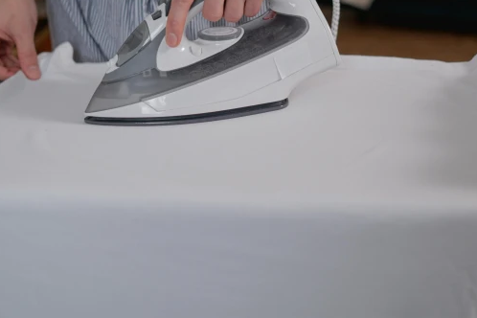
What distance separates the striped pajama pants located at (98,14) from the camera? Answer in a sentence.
The camera sees the striped pajama pants located at (98,14) at a depth of 162.5 cm.
